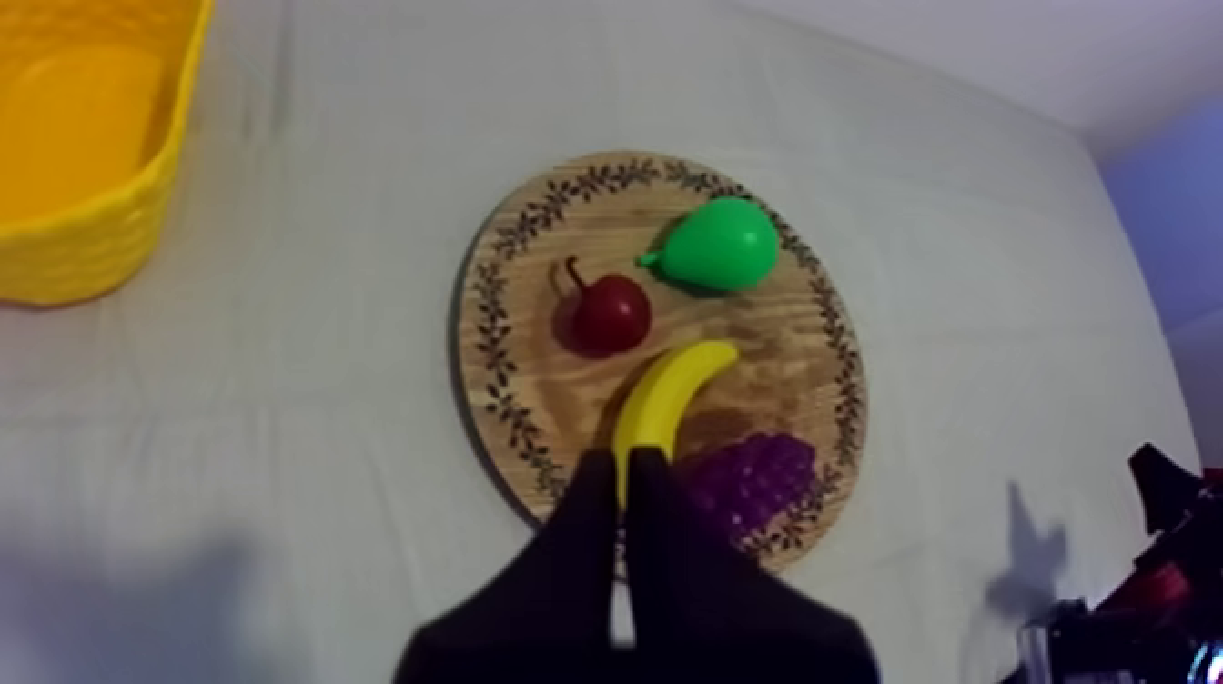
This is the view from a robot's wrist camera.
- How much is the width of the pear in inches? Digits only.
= 3.2
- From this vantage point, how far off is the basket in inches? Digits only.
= 14.1
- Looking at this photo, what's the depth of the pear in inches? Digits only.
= 19.0
